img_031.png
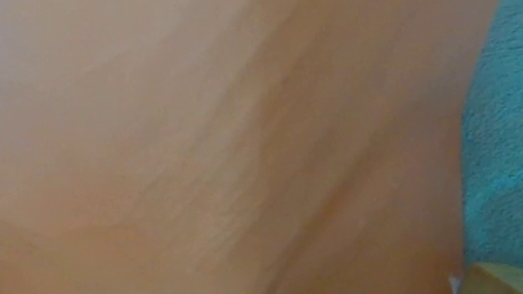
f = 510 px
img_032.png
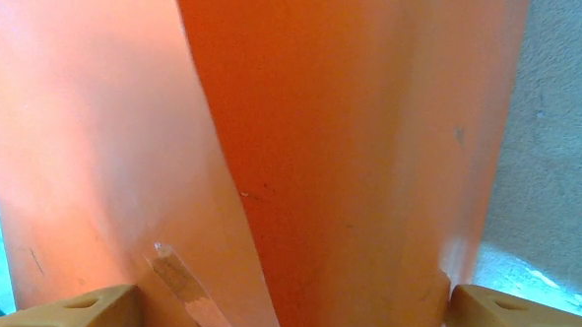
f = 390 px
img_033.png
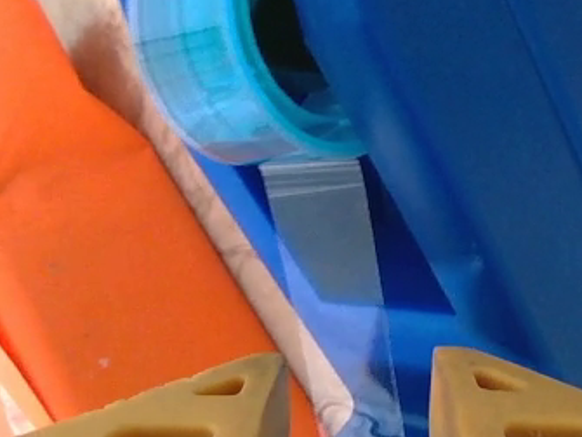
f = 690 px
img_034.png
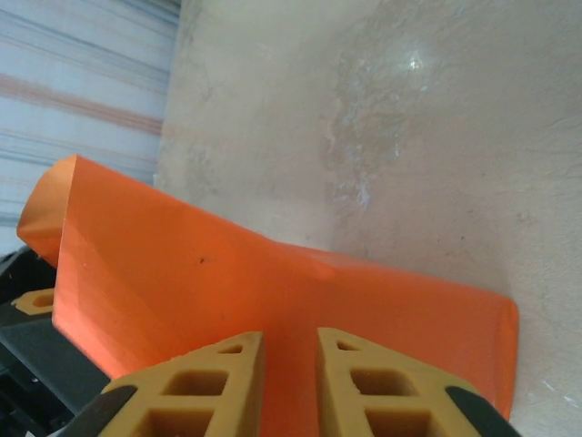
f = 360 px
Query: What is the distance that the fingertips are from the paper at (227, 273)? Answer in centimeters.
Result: 2.5 centimetres.
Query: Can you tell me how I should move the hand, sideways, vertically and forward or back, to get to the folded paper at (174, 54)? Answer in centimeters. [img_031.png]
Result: 0.2 centimetres left / 5.7 centimetres up / 2.9 centimetres back.
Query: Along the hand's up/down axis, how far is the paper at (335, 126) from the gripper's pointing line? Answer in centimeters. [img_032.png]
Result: 5.0 centimetres up.
